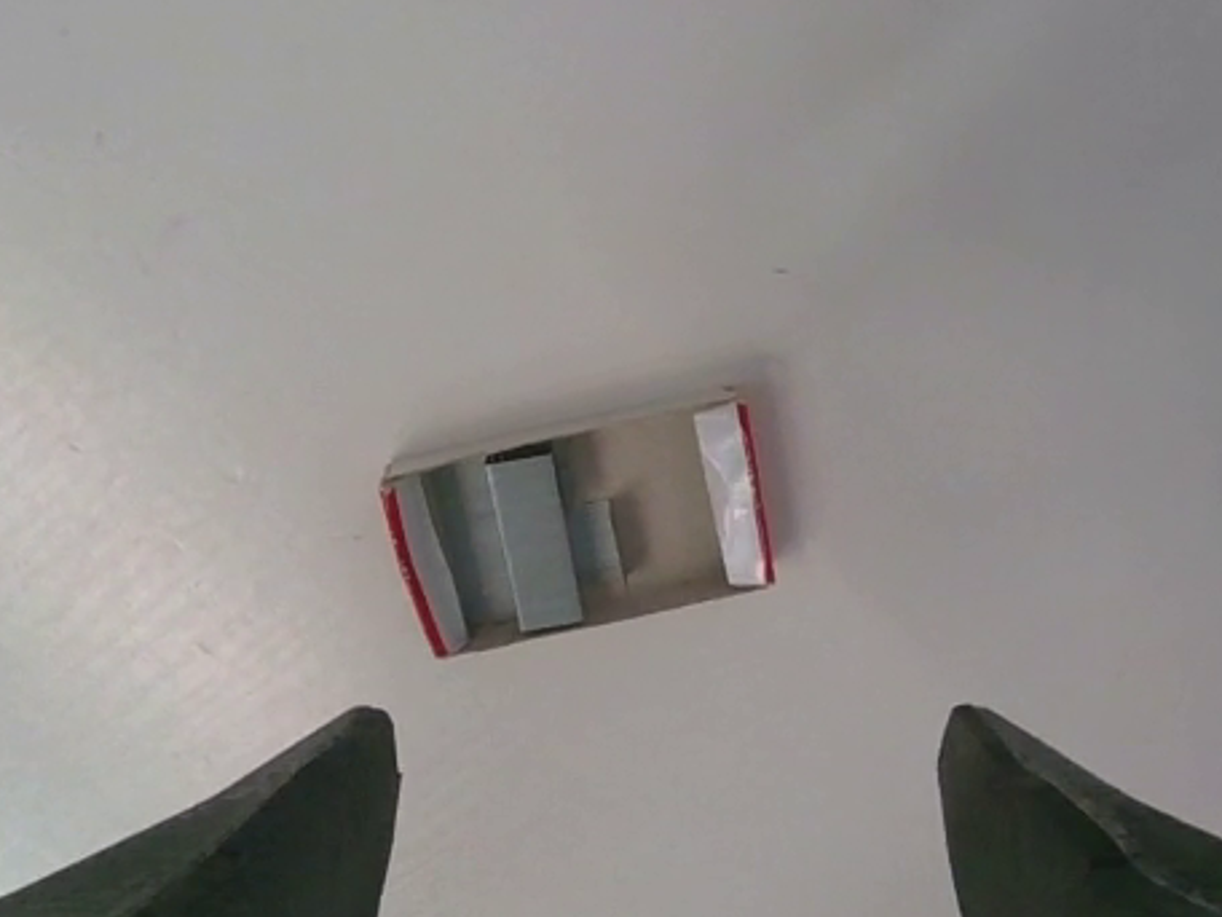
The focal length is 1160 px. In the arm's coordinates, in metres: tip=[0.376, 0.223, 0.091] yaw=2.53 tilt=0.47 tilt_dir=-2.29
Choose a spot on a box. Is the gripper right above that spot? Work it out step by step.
Box: at (580, 526)
Going straight down, the gripper lands at: (644, 509)
Gap right in the picture: about -0.014 m
Gap up in the picture: about -0.003 m
Picture right, in the arm's axes = (cos(yaw), sin(yaw)) = (cos(2.53), sin(2.53)) = (-0.819, 0.574)
Picture up, in the arm's axes = (-sin(yaw), cos(yaw)) = (-0.574, -0.819)
Move = gap right * picture right + gap up * picture up = -0.014 * (-0.819, 0.574) + (-0.003) * (-0.574, -0.819) = (0.013, -0.006) m
Target = tip + move = (0.376, 0.223) + (0.013, -0.006) = (0.389, 0.217) m
Distance to move = sqrt(0.013^2 + (-0.006)^2) = 0.014 m
Lined up (within 0.02 m)? 0.014 < 0.02, so yes
